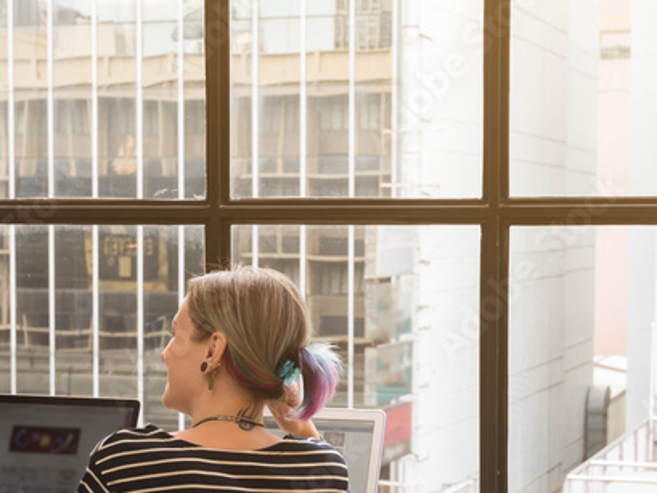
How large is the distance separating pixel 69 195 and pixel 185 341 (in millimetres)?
1131

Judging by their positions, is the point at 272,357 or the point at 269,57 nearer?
the point at 272,357

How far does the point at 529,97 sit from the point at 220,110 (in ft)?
2.15

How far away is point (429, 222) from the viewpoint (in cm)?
263

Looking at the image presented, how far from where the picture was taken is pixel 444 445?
2.64m

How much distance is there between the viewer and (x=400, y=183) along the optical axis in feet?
8.77

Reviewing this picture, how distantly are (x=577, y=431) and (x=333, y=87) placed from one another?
34.7 inches

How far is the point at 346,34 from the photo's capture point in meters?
2.74

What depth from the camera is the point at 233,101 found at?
278 centimetres

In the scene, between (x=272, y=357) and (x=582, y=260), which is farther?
(x=582, y=260)

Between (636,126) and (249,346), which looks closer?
(249,346)

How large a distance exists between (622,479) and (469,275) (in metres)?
0.52

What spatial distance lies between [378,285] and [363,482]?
467mm

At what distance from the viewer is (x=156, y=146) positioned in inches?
112

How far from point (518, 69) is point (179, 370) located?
1075 mm

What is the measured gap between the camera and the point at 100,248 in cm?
289

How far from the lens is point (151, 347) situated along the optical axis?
9.52 feet

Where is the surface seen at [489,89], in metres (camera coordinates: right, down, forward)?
(0.32, -0.31, 2.58)

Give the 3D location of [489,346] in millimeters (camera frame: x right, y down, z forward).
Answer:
(324, 201, 2579)

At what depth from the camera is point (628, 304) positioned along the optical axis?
255 centimetres

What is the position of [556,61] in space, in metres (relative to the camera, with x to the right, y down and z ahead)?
(0.45, -0.37, 2.58)
